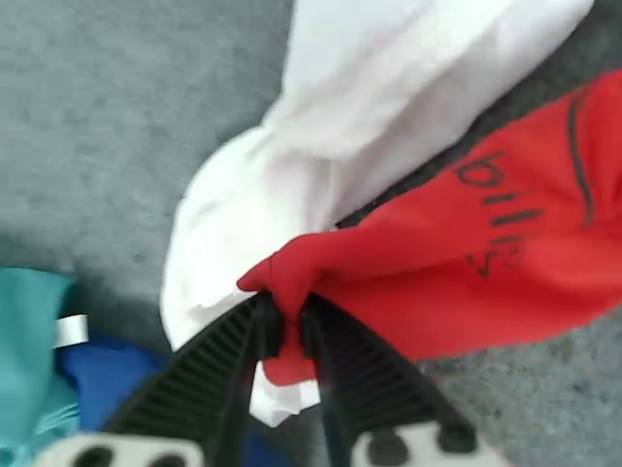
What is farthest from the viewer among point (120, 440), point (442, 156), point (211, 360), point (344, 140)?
point (442, 156)

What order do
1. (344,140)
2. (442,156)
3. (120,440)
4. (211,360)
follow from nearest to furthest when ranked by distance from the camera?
1. (120,440)
2. (211,360)
3. (344,140)
4. (442,156)

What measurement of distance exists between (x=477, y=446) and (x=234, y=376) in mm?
50

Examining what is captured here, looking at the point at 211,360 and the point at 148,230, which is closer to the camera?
the point at 211,360

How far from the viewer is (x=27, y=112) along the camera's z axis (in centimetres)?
23.7

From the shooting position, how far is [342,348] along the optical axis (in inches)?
4.19

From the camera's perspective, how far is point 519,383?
0.23m

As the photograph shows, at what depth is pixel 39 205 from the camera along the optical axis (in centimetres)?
24.3

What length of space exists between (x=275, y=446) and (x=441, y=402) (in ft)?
0.62

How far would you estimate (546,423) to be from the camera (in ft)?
0.77

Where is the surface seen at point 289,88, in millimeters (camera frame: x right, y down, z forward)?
(-11, -74, 223)

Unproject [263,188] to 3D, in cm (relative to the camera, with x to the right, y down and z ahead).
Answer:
(-2.2, -2.2, 20.5)

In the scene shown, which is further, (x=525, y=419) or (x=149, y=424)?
(x=525, y=419)

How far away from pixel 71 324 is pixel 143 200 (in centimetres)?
7.1

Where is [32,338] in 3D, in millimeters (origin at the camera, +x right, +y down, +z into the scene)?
(-130, 48, 206)

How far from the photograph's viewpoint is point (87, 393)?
20.2 cm

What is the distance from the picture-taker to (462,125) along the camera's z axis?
219 millimetres

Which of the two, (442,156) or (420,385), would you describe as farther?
(442,156)

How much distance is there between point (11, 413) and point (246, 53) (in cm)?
19.9

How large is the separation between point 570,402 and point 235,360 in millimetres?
213

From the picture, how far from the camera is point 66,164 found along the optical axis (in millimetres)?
239

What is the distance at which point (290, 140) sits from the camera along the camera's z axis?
200mm

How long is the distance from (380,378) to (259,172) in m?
0.13
